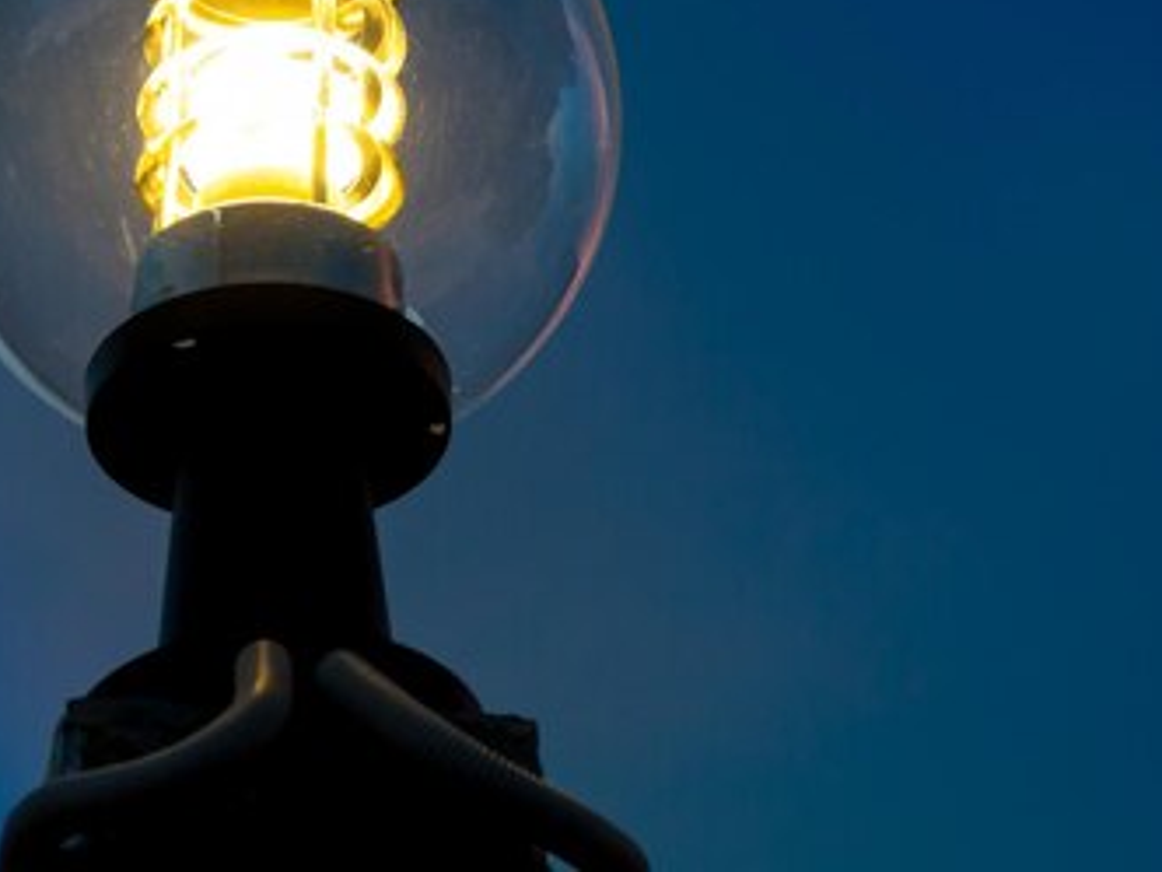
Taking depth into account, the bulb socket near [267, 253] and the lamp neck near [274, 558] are 15 cm apart.
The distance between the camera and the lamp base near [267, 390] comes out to 127 cm.
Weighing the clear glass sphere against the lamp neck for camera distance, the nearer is the lamp neck.
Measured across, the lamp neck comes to 8 cm.
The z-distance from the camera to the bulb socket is 131 cm.
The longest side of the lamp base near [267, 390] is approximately 15 cm.
